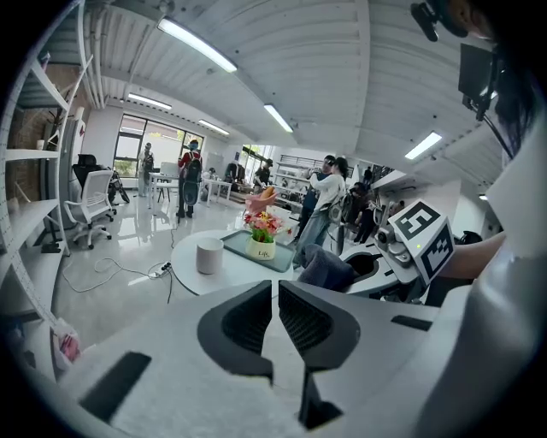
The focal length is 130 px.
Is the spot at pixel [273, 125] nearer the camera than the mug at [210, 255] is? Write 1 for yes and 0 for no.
0

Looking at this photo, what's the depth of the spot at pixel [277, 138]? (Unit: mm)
3915 mm.

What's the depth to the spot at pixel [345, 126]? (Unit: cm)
I'd say 227.3 cm.

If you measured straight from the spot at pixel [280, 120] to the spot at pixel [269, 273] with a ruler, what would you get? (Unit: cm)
I'd say 309.7 cm.

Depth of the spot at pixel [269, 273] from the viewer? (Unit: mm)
It's about 451 mm away.

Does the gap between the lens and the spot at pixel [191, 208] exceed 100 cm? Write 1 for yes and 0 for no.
1

